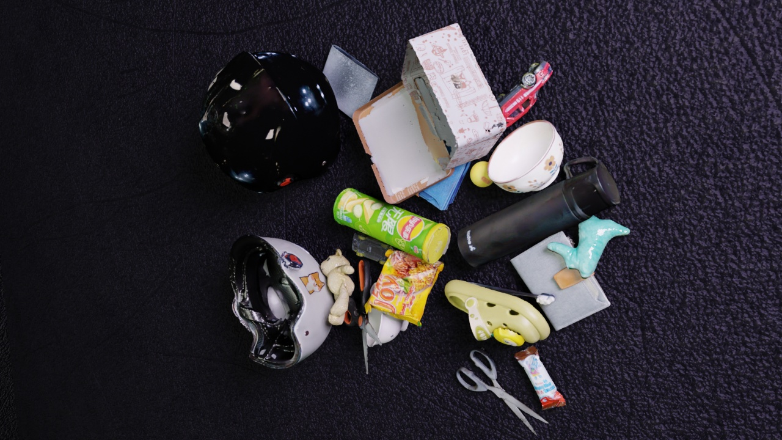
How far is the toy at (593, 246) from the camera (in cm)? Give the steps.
Endpoints: (610, 219), (567, 267)
Actual size ≈ 9.2 cm
Size in the image = sqrt((610 - 567)^2 + (267 - 219)^2) = 64 px
Focal length ≈ 560 px
Distance from the camera = focal length * actual size / size in the image = 560 * 9.2 / 64 = 80.5 cm
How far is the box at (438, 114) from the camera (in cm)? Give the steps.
Endpoints: (361, 143), (486, 80)
Actual size ≈ 21.8 cm
Size in the image = sqrt((486 - 361)^2 + (143 - 80)^2) = 140 px
Distance from the camera = focal length * actual size / size in the image = 560 * 21.8 / 140 = 87.2 cm
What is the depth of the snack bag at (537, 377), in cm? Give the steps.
Endpoints: (524, 349), (555, 407)
Actual size ≈ 10.6 cm
Size in the image = sqrt((555 - 524)^2 + (407 - 349)^2) = 66 px
Distance from the camera = focal length * actual size / size in the image = 560 * 10.6 / 66 = 89.9 cm
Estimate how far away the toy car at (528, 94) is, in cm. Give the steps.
Endpoints: (502, 113), (551, 67)
Actual size ≈ 9.8 cm
Size in the image = sqrt((551 - 502)^2 + (113 - 67)^2) = 67 px
Distance from the camera = focal length * actual size / size in the image = 560 * 9.8 / 67 = 81.9 cm
